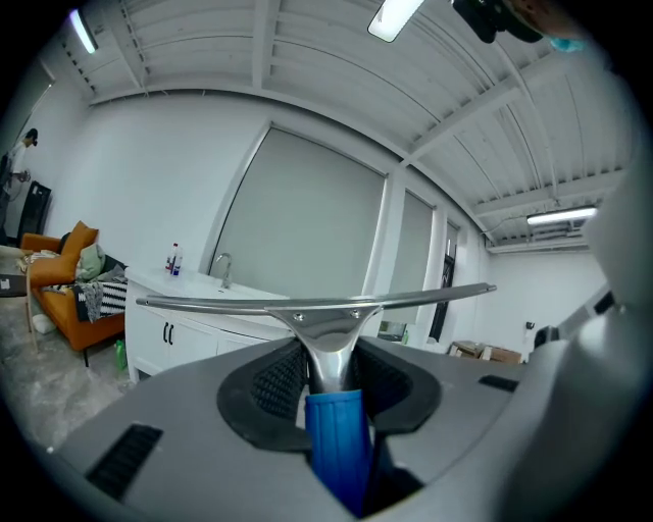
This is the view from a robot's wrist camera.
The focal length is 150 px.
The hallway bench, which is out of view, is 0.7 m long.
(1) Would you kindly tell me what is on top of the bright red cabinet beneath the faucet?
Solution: The cabinet is actually white rather than red, and there are some small bottles on its countertop.
(2) how far is it the blade seen at (x=305, y=302) to the spot at (x=327, y=137)
Give it in feet.
Solution: Around 6.9ft
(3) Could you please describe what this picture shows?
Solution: A wide-angle view shows a gripper holding a tool with a wide metal top in a white-walled room with a counter, a faucet and a seat in the background.
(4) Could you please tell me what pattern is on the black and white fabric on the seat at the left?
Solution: It has a striped pattern.
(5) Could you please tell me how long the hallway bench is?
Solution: The hallway bench is 0.7 m long.
(6) is the spot at (x=241, y=261) further away than 3ft from cam
Solution: Yep
